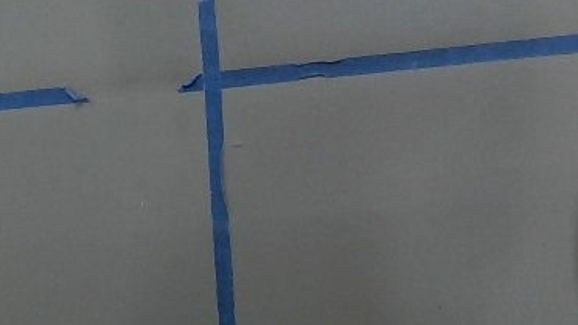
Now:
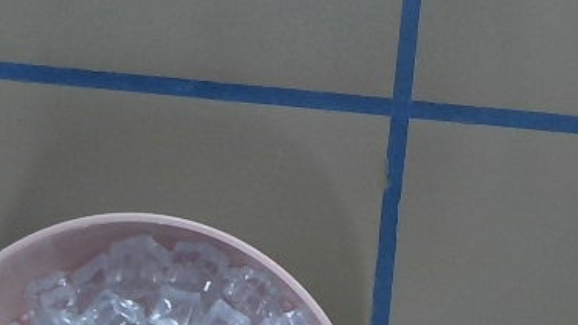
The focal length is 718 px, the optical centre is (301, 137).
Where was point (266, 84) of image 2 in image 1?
out of view
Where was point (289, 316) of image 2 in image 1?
out of view
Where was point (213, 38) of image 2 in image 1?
out of view
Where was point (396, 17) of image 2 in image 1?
out of view
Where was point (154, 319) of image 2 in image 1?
out of view
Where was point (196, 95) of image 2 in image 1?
out of view
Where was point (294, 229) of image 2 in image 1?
out of view
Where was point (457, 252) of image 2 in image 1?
out of view
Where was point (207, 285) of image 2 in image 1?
out of view
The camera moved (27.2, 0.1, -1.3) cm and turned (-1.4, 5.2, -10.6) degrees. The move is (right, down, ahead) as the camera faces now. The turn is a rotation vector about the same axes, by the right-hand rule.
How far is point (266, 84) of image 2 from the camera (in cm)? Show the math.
Same point in image 1: out of view, so can't triangulate
Depth ~ 40.2 cm
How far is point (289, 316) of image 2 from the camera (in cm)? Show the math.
Same point in image 1: out of view, so can't triangulate
Depth ~ 34.4 cm
